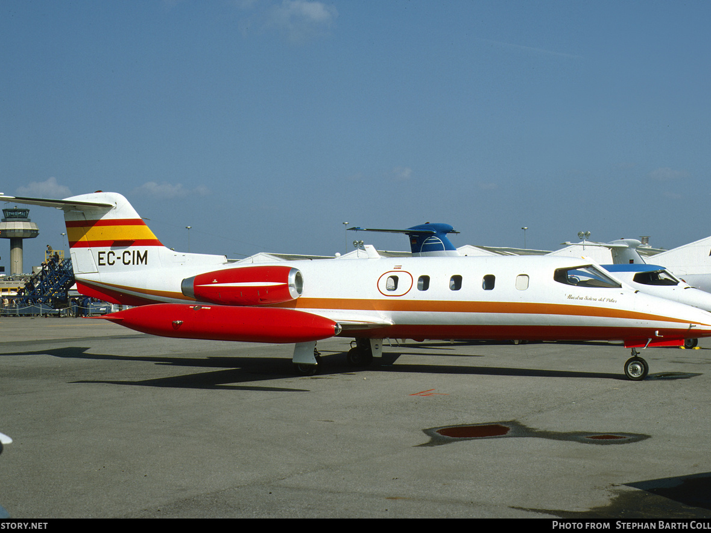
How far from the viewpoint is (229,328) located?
43.1 feet

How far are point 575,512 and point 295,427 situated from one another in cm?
447

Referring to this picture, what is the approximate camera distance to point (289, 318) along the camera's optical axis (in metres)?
13.0

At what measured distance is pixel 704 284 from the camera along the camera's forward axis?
3020cm

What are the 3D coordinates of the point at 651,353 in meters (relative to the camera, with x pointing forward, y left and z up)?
(18.76, -8.60, -2.53)

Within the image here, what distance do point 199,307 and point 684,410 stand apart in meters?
9.24

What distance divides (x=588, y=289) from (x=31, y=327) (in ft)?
115

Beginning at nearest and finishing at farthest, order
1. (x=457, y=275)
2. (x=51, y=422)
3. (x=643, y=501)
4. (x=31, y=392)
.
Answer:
(x=643, y=501) → (x=51, y=422) → (x=31, y=392) → (x=457, y=275)

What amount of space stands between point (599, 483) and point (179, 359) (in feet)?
47.9

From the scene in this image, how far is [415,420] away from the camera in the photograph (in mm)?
9206

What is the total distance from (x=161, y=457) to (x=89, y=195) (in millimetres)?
12713

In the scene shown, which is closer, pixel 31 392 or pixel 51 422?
pixel 51 422

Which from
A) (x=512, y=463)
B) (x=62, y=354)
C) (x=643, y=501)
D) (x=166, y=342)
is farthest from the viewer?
(x=166, y=342)

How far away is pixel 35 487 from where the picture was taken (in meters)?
6.05

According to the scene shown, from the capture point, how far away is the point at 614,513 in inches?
200

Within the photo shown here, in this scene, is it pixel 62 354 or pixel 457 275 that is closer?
pixel 457 275

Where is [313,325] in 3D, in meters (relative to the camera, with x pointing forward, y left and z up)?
(12.90, 0.83, -1.17)

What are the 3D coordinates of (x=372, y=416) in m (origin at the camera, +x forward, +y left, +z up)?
(9.57, -0.25, -2.22)

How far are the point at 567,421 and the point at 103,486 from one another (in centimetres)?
601

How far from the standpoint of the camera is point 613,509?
17.0ft

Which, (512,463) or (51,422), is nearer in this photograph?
(512,463)

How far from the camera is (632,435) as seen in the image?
798 cm

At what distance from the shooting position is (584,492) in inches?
223
